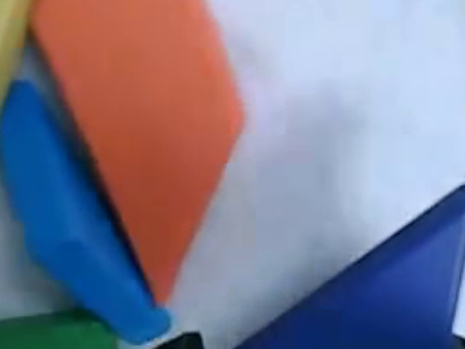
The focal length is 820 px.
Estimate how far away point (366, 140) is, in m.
0.13
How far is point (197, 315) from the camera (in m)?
0.14
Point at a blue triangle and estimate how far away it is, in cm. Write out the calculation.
Position in the image: (73, 240)
Edges: (2, 110), (131, 342)
Span in the image = sqrt((131 - 2)^2 + (342 - 110)^2) = 265 px
True span: about 4.3 cm
Distance from the camera = focal length * true span / span in the image = 820 * 4.3 / 265 = 13.3 cm
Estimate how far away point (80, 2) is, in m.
0.12
